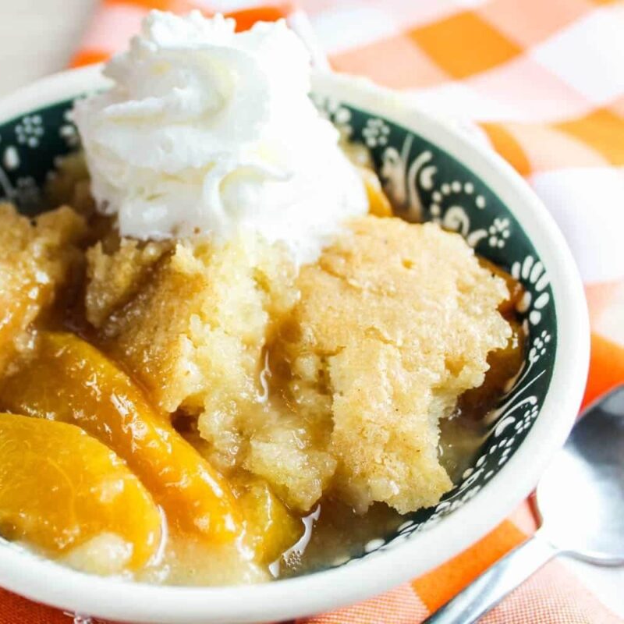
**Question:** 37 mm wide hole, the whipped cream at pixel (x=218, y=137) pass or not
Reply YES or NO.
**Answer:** NO.

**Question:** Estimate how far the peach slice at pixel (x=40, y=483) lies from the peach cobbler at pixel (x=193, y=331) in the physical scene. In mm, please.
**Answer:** 40 mm.

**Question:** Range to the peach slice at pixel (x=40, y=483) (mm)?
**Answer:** 230 mm.

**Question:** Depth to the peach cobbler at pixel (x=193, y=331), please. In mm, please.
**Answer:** 248 mm.

